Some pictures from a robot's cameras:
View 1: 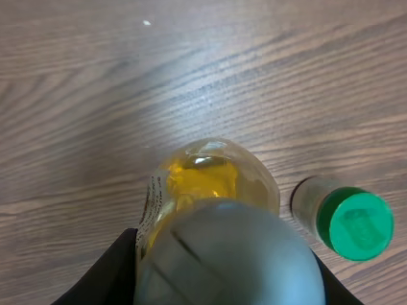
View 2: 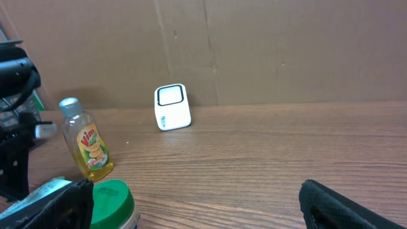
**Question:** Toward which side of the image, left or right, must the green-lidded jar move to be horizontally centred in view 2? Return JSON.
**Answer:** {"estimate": "right"}

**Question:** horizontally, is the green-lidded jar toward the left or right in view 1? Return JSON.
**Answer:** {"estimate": "right"}

